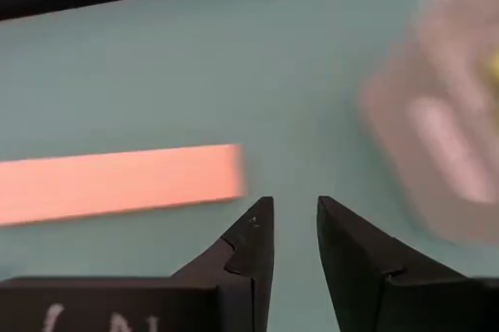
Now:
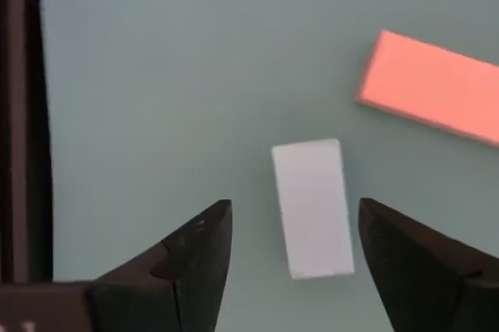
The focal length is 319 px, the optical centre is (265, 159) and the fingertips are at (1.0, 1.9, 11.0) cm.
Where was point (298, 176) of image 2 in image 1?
out of view
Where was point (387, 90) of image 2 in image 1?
[10, 208]
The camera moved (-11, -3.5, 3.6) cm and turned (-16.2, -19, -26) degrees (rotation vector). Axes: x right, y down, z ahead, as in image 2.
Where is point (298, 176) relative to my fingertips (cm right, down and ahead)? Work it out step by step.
Same point in image 1: out of view, so can't triangulate
Depth by eye ≈ 13.7 cm
Right of the camera = (x - centre x) × depth / focal length = (298 - 265) × 13.7 / 319 = 1.4 cm
Down from the camera = (y - centre y) × depth / focal length = (176 - 159) × 13.7 / 319 = 0.7 cm
Offset = (right, down, depth) - fingertips = (1.4, 0.7, 13.7) - (1.0, 1.9, 11.0) = (0.4, -1.2, 2.7) cm
If I closed now, would that point be between the fingertips? no
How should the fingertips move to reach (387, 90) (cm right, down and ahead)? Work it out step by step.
Same point in image 1: (10, 208)
Lens distortion: small
Without the rotation = (10, 208) rotated by (16.2, 19, 26) degrees = (165, 39)
Disparity in x = 165 - 387 = -222 px
Pixels from centre = 165 - 265 = -100 px
Depth = (focal length × move right - pixels from centre × move ahead) / disparity = (319 × (-11) - (-100) × 3.6) / (-222) = (-3509 - (-360)) / (-222) = -3149 / (-222) = 14.2 cm
Right of the camera = (x - centre x) × depth / focal length = (387 - 265) × 14.2 / 319 = 5.4 cm
Down from the camera = (y - centre y) × depth / focal length = (90 - 159) × 14.2 / 319 = -3.1 cm
Offset = (right, down, depth) - fingertips = (5.4, -3.1, 14.2) - (1.0, 1.9, 11.0) = (4.4, -5.0, 3.2) cm
If I closed now, would that point be between the fingertips? no
